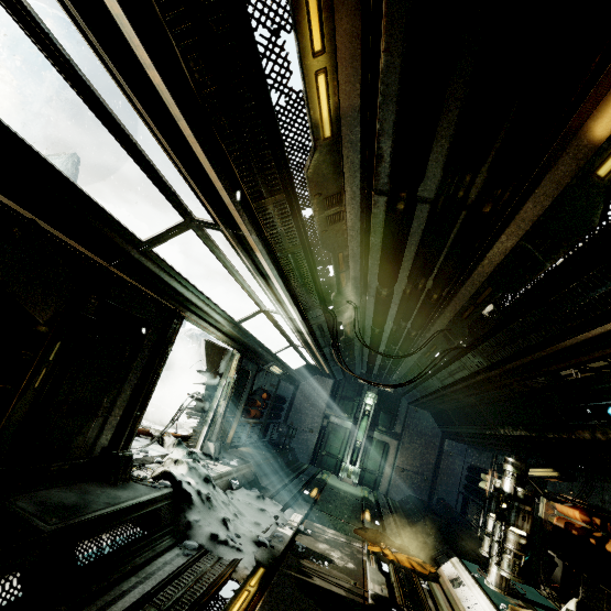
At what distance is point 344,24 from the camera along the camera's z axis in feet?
7.30

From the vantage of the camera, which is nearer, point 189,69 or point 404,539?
point 189,69

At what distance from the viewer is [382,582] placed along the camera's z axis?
6.35m

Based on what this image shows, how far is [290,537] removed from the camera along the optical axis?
22.3 ft

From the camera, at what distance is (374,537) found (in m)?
8.59

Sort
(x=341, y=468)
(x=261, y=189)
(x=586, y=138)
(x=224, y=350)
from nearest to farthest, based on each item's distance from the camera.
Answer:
(x=586, y=138)
(x=261, y=189)
(x=224, y=350)
(x=341, y=468)

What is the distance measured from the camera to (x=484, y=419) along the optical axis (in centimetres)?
996

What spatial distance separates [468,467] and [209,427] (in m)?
11.7

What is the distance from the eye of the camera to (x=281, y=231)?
4195 millimetres

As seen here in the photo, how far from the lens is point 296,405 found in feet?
57.2

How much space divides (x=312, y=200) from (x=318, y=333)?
5.29 meters

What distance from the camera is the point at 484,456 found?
44.1 feet

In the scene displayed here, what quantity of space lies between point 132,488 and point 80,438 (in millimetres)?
1131

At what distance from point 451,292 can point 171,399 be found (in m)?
17.9

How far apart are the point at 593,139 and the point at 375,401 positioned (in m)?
15.2

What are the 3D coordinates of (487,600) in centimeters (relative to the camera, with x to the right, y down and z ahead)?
(309, 502, 623)

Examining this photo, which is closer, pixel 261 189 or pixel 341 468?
pixel 261 189

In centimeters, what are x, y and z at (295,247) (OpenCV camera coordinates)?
(-14, -77, 462)

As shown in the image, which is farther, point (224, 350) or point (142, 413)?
point (224, 350)

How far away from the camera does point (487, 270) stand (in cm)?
448

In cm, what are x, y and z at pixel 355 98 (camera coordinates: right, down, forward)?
(38, -160, 271)

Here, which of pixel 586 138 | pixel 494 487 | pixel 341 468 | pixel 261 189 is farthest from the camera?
pixel 341 468

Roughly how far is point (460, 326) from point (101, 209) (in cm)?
570
